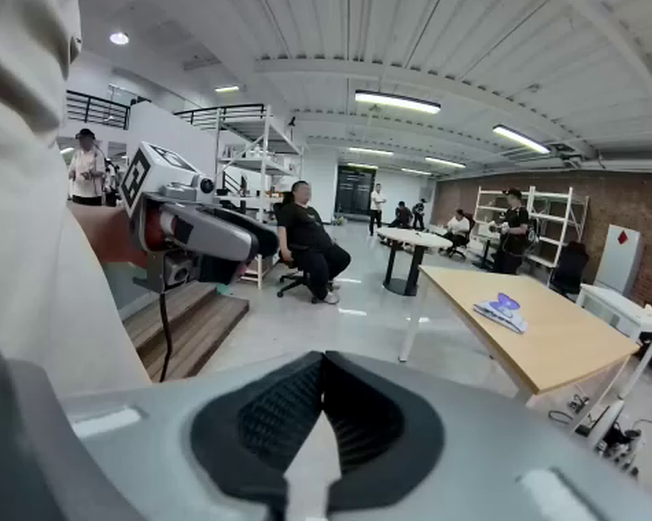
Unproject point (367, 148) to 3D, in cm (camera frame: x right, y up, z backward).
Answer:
(116.3, 313.3, -525.6)

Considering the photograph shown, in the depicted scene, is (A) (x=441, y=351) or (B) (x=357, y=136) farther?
(B) (x=357, y=136)

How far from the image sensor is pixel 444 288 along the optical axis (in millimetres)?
983

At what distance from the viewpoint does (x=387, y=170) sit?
579.3 cm

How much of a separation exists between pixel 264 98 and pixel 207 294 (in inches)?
122.70

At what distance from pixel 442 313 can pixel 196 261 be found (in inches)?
104.60

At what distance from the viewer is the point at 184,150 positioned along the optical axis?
5173 millimetres

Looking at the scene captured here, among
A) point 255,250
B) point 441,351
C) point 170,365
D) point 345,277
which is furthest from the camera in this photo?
point 345,277

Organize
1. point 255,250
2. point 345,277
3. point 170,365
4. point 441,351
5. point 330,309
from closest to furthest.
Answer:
point 255,250 < point 170,365 < point 441,351 < point 330,309 < point 345,277

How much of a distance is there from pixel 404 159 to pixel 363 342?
572.6 cm

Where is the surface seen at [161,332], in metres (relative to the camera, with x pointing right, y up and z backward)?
(-1.179, -0.533, -1.215)

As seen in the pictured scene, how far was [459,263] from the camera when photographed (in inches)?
175.61

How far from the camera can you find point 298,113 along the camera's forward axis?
3.915m

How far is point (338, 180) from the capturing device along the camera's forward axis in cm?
597.3

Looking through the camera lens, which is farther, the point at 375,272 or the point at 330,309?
the point at 375,272

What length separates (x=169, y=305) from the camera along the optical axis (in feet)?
4.841

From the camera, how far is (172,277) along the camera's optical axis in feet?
0.635

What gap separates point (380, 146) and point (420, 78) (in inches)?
144.70

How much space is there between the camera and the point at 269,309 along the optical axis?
2034mm

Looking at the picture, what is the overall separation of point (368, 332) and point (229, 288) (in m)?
1.618

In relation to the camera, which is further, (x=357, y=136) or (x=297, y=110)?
(x=357, y=136)

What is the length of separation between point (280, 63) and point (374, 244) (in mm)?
4398

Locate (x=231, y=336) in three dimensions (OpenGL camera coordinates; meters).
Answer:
(-0.779, -0.636, -1.573)
